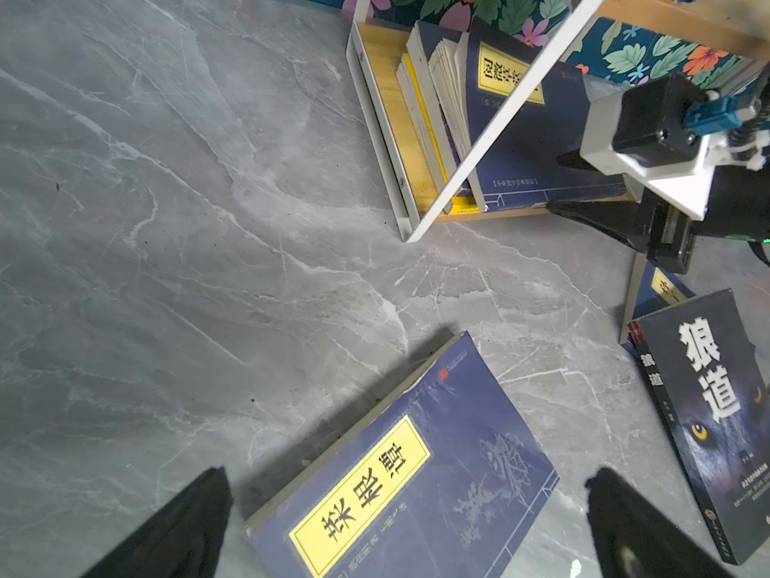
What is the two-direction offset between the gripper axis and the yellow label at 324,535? 1.8in to the left, 4.9in down
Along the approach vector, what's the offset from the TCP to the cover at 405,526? 3.2in
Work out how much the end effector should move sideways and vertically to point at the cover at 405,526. 0.1in to the left, 5.7in down
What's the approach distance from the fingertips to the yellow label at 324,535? 2.5in
